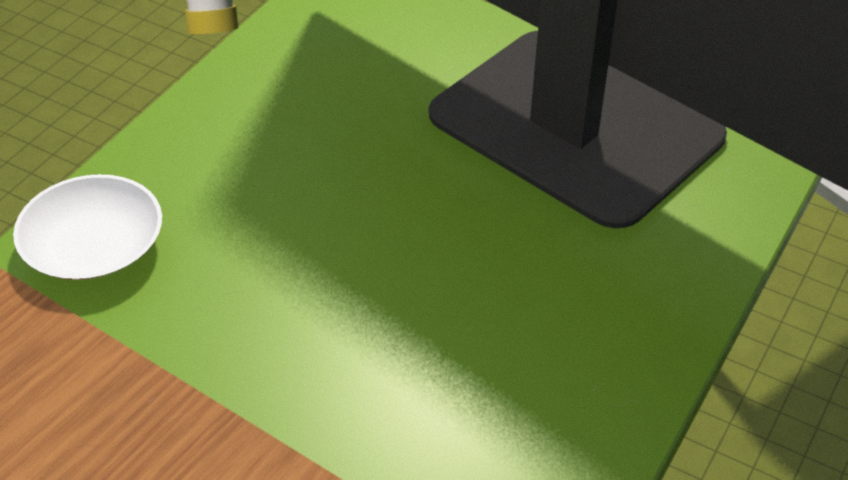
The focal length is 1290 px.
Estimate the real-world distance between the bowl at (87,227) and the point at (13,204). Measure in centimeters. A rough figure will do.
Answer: approx. 118 cm
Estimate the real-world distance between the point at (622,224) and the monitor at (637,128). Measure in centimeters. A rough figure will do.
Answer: approx. 11 cm
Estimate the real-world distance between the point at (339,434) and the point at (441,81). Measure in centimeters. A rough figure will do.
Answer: approx. 39 cm
